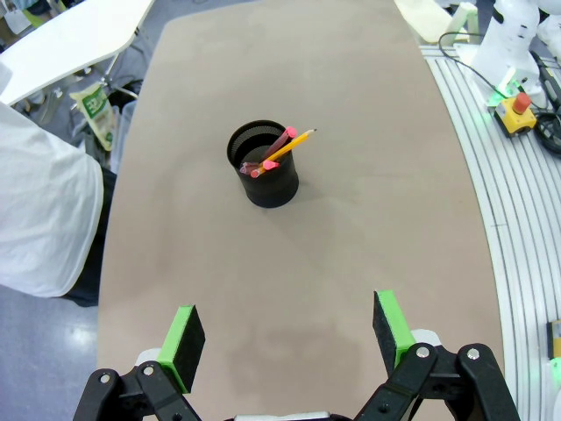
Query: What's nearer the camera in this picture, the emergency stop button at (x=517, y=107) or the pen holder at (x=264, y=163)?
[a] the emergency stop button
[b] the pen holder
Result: [b]
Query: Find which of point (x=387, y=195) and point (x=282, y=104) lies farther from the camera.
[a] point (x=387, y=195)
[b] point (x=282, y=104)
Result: [b]
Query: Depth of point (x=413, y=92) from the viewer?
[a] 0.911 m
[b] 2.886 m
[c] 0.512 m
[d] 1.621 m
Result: [c]
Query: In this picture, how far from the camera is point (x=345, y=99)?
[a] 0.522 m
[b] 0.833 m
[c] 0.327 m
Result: [a]
